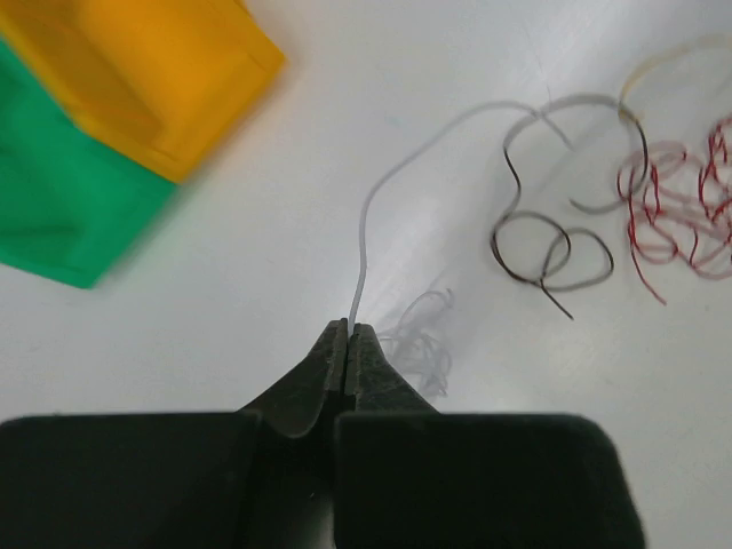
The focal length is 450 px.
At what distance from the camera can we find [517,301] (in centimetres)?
32.0

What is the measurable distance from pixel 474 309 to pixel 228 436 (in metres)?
0.307

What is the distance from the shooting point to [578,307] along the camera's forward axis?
310mm

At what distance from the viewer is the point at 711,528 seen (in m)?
0.306

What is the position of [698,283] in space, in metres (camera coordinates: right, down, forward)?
(0.215, 0.001, 0.290)

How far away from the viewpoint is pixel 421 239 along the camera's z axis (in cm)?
33.1

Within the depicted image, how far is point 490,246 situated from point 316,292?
13.8 centimetres

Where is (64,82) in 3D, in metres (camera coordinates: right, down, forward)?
(-0.199, -0.129, 0.289)

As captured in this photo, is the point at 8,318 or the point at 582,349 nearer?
the point at 582,349

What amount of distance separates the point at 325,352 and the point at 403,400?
0.114 feet

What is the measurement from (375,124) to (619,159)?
0.168m

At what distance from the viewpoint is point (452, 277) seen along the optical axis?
0.329 meters

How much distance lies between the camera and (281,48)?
33.8 cm

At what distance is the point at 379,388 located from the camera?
0.089 meters

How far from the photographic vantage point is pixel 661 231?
291 mm

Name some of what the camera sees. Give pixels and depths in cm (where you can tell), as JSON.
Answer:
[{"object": "orange bin", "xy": [149, 69], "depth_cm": 36.4}, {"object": "green bin", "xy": [57, 195], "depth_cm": 38.9}, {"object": "whitish cable", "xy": [364, 217]}]

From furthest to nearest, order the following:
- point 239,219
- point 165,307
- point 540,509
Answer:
point 165,307, point 239,219, point 540,509

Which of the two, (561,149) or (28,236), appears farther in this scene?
(28,236)
